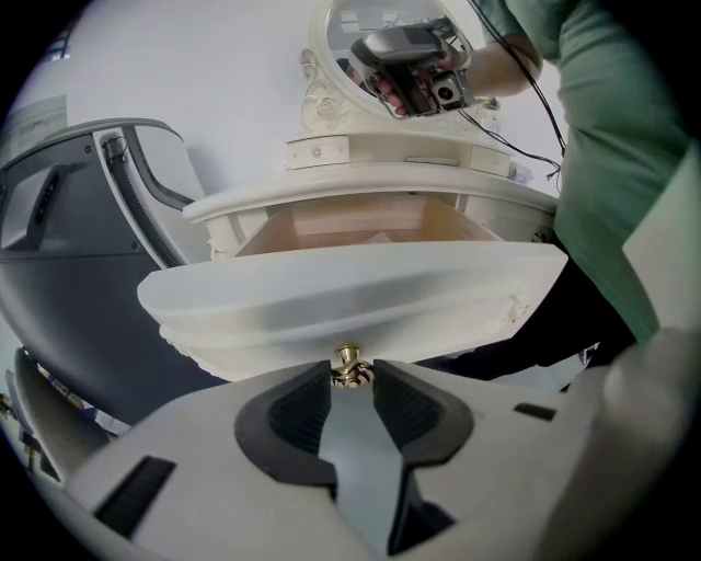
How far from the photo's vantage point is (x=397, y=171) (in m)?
0.196

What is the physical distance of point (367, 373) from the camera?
105mm

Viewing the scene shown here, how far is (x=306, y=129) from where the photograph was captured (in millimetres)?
347

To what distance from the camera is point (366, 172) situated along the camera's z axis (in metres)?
0.194

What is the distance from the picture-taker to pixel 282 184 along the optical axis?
0.193 m

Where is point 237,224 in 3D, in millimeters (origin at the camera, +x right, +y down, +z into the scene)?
(-211, -108, 267)

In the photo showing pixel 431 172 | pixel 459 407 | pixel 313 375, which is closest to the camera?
pixel 459 407

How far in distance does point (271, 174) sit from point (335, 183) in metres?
0.511

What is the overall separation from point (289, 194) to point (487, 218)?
1.114 ft

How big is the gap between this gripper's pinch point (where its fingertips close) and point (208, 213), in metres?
0.311

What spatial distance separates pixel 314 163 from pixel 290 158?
7.5cm

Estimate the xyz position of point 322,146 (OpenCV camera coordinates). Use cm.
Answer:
(-7.5, -37.9, 38.4)

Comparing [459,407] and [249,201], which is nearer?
[459,407]

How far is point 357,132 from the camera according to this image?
1.183 feet

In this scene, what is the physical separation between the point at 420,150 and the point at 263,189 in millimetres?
525

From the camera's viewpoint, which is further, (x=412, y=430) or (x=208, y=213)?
(x=208, y=213)

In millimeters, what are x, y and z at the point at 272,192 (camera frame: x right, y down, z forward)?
(-104, -120, 196)

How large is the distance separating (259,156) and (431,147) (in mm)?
603

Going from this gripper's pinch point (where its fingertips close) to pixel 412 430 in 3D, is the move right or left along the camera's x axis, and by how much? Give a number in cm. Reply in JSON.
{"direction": "right", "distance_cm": 2.7}

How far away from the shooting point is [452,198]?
0.257 meters

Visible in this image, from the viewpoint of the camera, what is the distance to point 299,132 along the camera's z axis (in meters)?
0.351

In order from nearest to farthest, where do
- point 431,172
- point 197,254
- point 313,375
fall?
point 313,375 → point 431,172 → point 197,254

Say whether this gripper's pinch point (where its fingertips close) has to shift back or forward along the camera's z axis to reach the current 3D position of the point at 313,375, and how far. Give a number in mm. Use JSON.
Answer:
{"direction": "back", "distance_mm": 24}

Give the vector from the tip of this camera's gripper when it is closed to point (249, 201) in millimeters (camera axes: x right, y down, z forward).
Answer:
(-152, -169, 92)

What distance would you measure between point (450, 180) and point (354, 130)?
0.330m

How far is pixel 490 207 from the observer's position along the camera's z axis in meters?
0.230
